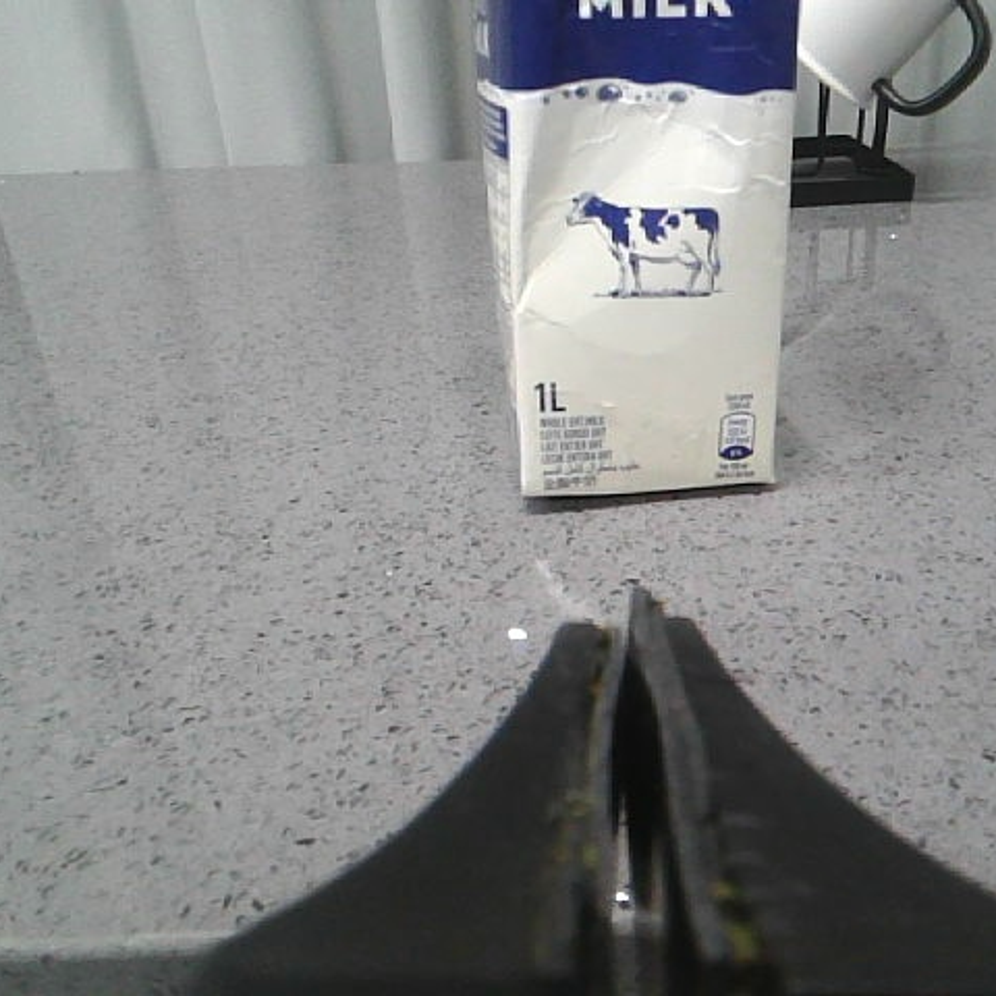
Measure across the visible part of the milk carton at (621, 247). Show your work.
Real size ~ 7.4 cm
Opposite edges: (494, 247), (785, 247)
Apparent size = 785 - 494 = 291 px
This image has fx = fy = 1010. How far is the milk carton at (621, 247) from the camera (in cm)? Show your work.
Distance = focal length * real size / apparent size = 1010 * 7.4 / 291 = 25.7 cm
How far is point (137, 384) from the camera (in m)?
0.380
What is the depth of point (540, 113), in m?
0.239
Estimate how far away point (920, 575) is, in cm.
25.5
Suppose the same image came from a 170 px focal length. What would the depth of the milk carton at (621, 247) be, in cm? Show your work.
Distance = focal length * real size / apparent size = 170 * 7.4 / 291 = 4.3 cm
